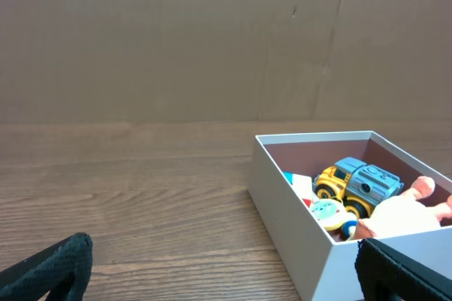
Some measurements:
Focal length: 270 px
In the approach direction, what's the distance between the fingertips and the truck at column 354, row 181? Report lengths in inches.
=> 8.7
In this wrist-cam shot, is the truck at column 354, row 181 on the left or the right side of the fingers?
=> right
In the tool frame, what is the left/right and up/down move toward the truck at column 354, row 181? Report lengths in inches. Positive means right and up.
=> (6.4, -4.4)
